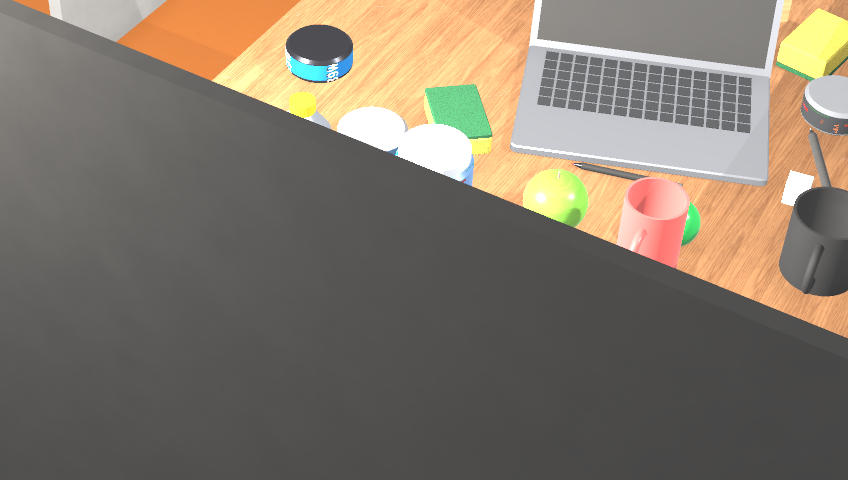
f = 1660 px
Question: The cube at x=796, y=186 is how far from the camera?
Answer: 1.94 meters

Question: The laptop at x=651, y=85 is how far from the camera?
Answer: 2.09 meters

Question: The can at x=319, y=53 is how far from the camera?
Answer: 2.07 meters

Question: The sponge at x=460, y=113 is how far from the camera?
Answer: 2.00 meters

